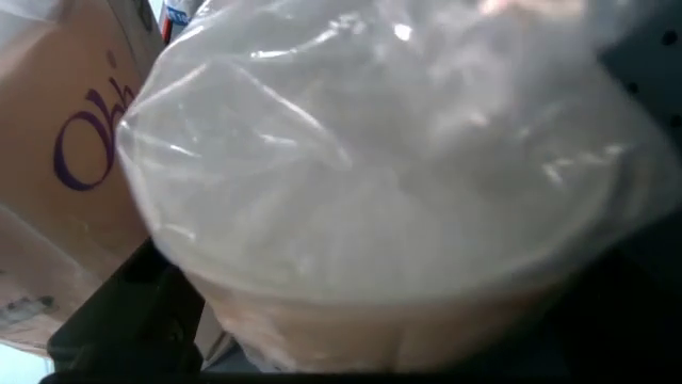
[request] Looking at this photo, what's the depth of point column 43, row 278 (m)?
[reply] The camera sees point column 43, row 278 at a depth of 0.120 m.
